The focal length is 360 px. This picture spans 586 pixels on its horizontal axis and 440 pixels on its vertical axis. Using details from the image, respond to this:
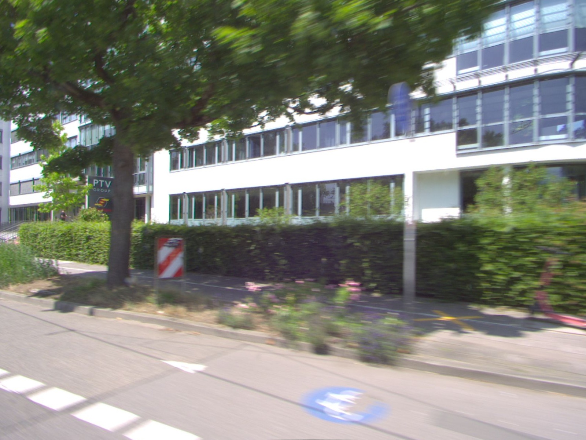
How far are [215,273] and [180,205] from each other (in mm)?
15329

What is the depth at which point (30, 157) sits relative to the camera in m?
48.2

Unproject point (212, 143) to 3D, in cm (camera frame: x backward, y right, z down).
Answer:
(-934, -204, -187)

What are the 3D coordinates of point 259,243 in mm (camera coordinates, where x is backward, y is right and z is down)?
(-10474, -966, 644)

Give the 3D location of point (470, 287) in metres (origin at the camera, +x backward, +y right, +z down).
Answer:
(-7.02, 3.56, 1.30)

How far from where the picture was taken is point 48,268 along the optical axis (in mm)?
11127

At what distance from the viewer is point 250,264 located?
10752 millimetres

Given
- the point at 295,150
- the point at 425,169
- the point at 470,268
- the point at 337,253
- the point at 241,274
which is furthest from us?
the point at 295,150

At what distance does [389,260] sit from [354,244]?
2.99 feet

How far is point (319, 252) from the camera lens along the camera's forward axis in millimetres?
9301

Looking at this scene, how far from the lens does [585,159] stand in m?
12.5

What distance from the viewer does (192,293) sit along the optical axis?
7.84m

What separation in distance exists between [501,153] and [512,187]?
124 inches

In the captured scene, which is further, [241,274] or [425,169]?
[425,169]

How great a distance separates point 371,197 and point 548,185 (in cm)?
579

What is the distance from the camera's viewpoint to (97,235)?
53.6 feet

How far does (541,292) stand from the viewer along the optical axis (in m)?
5.72

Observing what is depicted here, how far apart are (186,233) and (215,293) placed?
14.8 ft

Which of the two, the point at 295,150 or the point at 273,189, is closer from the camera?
the point at 295,150

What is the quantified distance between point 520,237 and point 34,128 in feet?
45.4

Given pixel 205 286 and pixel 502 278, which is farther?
pixel 205 286

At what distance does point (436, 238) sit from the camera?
24.2 ft

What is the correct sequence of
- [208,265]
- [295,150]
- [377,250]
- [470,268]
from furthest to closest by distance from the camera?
[295,150] → [208,265] → [377,250] → [470,268]
